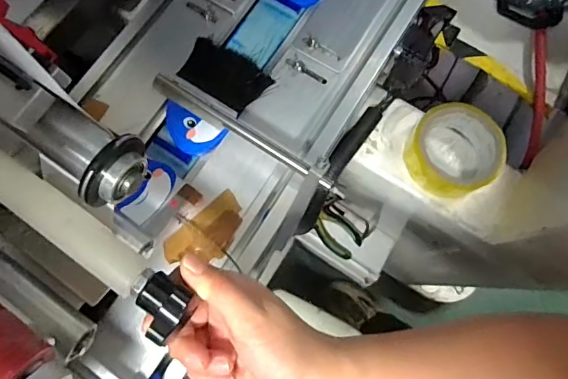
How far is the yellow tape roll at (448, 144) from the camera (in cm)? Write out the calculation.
Endpoints: (402, 152), (506, 152)
Real size ~ 11.7 cm
Apparent size = 506 - 402 = 104 px
Focal length ~ 460 px
Depth = focal length * real size / apparent size = 460 * 11.7 / 104 = 51.8 cm
